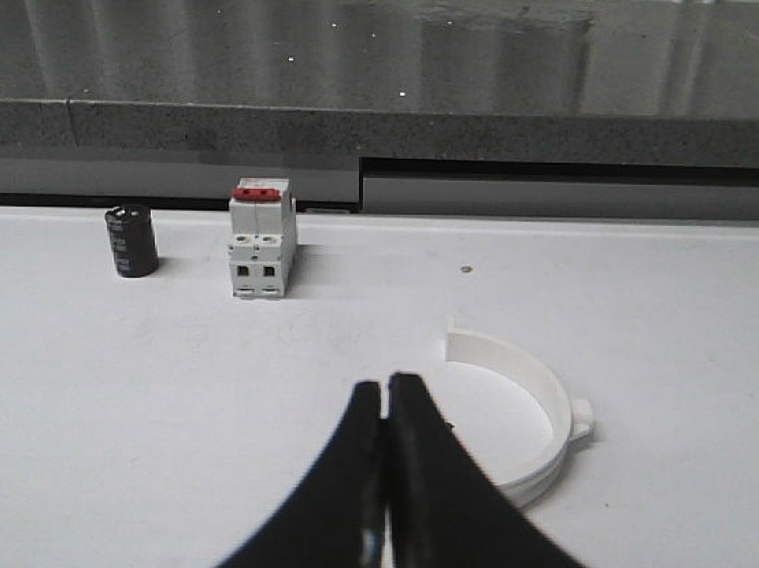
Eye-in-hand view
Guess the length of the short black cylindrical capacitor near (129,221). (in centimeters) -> about 5.2 centimeters
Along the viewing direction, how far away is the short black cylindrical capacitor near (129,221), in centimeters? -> about 47.0 centimeters
